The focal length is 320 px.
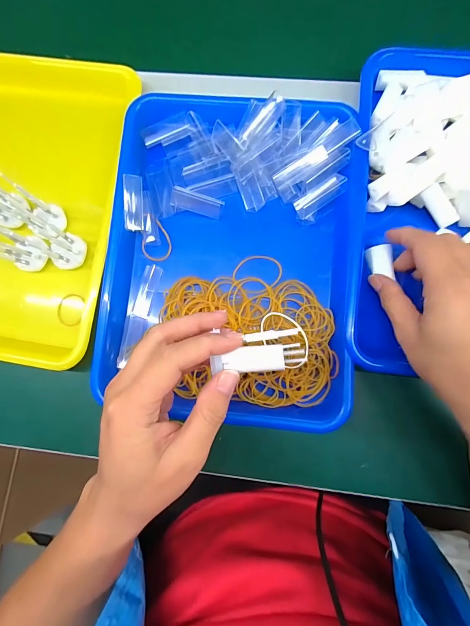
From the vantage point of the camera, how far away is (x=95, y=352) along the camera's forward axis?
1.005 ft

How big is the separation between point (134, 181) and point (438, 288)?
29.2 cm

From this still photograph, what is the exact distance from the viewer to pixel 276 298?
1.069 feet

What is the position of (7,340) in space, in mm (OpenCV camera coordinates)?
(-360, 44, 492)

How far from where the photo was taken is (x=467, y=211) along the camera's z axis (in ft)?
1.01

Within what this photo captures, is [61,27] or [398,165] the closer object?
[398,165]

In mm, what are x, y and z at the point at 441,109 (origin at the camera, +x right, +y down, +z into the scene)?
(202, -199, 308)

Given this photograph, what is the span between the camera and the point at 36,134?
0.45 m

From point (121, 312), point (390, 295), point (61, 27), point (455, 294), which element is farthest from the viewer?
point (61, 27)

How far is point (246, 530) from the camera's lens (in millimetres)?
345

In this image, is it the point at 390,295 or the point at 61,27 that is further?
the point at 61,27

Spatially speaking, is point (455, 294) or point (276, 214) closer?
point (455, 294)

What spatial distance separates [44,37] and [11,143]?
36.6cm

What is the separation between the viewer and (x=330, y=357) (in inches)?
12.39

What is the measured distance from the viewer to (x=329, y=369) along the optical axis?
1.034 ft

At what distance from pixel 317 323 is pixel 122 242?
0.22 metres

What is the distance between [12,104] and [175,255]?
326 mm

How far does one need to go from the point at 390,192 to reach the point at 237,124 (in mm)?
171

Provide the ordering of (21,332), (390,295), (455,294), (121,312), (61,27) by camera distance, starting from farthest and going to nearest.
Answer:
(61,27), (21,332), (121,312), (390,295), (455,294)

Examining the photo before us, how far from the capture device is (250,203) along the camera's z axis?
1.099 ft

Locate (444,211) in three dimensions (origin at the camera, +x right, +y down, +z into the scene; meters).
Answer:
(0.209, -0.102, 0.318)

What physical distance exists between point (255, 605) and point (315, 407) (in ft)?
0.56

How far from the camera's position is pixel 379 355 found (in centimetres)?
29.9
